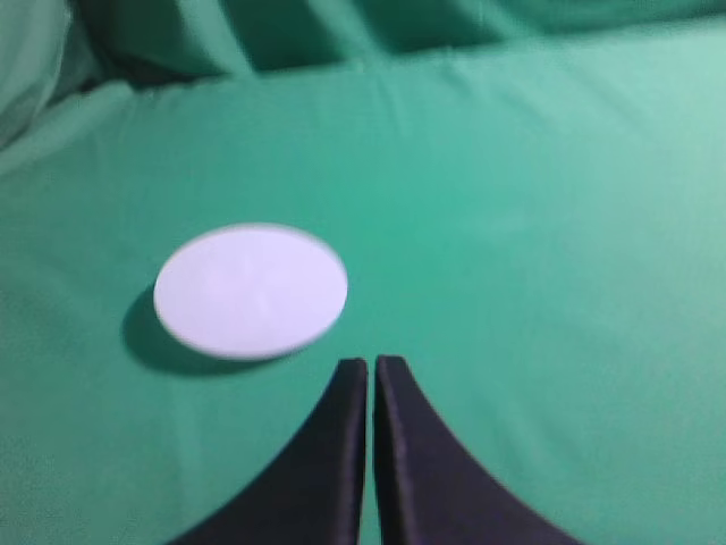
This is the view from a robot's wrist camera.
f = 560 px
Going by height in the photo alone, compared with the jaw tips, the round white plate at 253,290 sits higher.
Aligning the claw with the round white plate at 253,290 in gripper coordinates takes 7.1 cm to the left and 7.2 cm down.
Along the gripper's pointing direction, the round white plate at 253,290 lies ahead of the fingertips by 21.1 cm.
